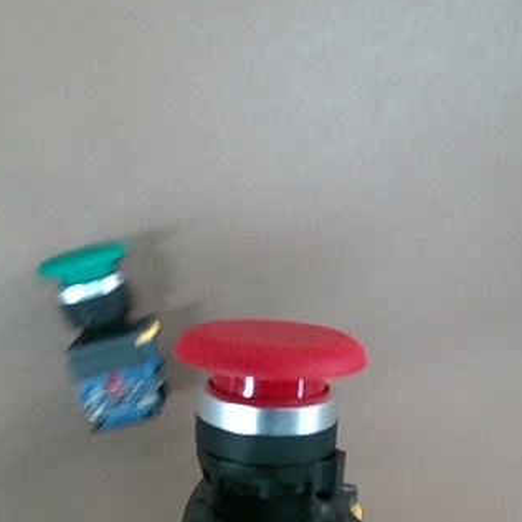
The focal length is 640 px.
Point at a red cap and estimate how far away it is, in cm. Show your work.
Position in the image: (265, 362)
Endpoints: (189, 363), (364, 363)
Span in pixels = 364 - 189 = 175 px
True span ~ 3.5 cm
Depth = focal length * true span / span in pixels = 640 * 3.5 / 175 = 12.8 cm
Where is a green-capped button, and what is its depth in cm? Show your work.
Position in the image: (88, 263)
Endpoints: (49, 277), (126, 251)
Span in pixels = sqrt((126 - 49)**2 + (277 - 251)**2) = 81 px
True span ~ 3.3 cm
Depth = focal length * true span / span in pixels = 640 * 3.3 / 81 = 26.1 cm
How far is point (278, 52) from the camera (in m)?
0.275
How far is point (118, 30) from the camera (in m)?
0.271
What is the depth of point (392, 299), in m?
0.305
